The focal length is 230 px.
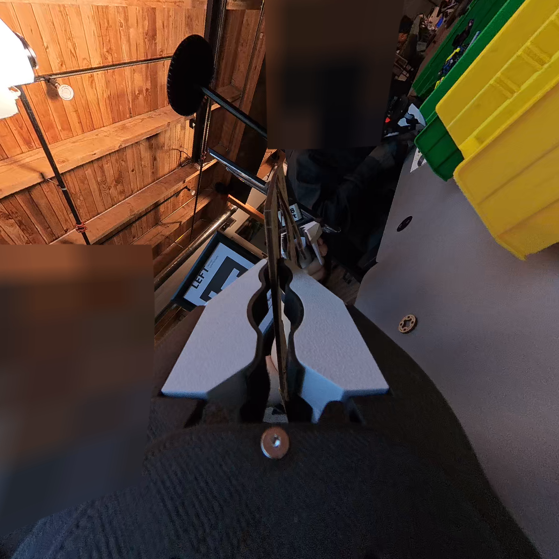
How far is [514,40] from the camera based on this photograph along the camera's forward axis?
21.2 centimetres

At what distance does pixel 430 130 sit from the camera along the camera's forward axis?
0.30m

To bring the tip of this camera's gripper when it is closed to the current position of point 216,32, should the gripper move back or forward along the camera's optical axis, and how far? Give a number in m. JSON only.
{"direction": "forward", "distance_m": 2.734}

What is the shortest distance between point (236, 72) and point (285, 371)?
570.7 centimetres

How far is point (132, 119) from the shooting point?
3.06 meters

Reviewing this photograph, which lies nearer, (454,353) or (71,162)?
(454,353)

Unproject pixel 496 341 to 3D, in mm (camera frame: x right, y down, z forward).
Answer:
(148, 43, 160)

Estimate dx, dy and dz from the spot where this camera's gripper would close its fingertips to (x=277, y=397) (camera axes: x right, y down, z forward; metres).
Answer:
(-0.001, 0.190, 0.198)

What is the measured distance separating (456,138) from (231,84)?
18.354 feet

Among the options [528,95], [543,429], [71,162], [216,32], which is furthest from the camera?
[216,32]

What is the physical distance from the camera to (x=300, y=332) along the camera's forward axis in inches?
3.25

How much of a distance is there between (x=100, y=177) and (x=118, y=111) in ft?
2.86

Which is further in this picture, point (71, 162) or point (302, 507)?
point (71, 162)

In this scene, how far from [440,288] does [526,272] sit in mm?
72

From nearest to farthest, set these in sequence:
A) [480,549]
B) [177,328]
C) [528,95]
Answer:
[480,549], [177,328], [528,95]

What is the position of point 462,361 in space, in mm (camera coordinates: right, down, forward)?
(135, 60, 173)

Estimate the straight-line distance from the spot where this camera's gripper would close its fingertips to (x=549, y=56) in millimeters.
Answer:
309

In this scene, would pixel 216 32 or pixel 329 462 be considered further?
pixel 216 32

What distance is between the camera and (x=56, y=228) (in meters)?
3.06

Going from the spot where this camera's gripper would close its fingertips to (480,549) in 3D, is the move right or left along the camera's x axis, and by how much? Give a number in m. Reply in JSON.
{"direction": "right", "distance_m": 0.034}

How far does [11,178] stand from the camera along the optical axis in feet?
6.88

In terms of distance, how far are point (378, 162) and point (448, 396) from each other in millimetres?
759

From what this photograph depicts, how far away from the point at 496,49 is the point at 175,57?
157.2 cm

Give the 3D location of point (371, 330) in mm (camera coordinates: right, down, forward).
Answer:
(32, 18, 83)

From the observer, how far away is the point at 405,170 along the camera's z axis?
68.0 cm

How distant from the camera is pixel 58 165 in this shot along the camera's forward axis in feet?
7.67

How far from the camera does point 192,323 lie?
8.7 centimetres
